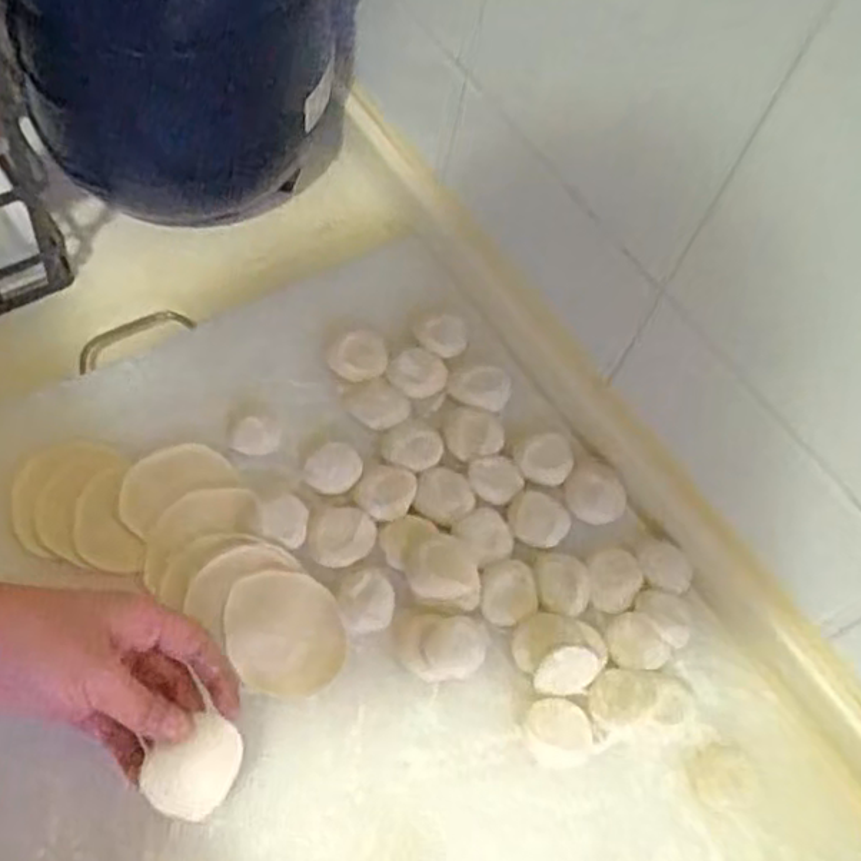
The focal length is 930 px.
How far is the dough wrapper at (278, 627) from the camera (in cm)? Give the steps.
Opposite edges: (285, 570), (285, 697)
Actual size ~ 7.6 cm
Size in pixels = 697 - 570 = 127 px
Depth = focal length * actual size / size in pixels = 930 * 7.6 / 127 = 55.7 cm
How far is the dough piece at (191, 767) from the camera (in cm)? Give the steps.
Opposite edges: (153, 809), (236, 726)
Actual size ~ 6.1 cm
Size in pixels = sqrt((236 - 153)**2 + (809 - 726)**2) = 117 px
Depth = focal length * actual size / size in pixels = 930 * 6.1 / 117 = 48.5 cm
